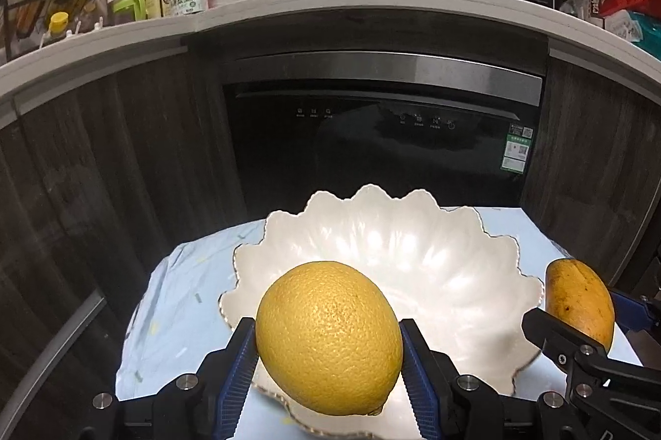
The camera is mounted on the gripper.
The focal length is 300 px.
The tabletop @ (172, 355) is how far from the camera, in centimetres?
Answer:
25.7 cm.
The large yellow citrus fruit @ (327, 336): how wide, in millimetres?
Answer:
50 mm.
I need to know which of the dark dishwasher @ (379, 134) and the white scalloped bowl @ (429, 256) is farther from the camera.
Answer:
The dark dishwasher.
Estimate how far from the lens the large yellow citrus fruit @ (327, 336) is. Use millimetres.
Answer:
89 mm.
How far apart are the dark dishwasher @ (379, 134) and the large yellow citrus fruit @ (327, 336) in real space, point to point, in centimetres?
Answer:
47.8 cm.
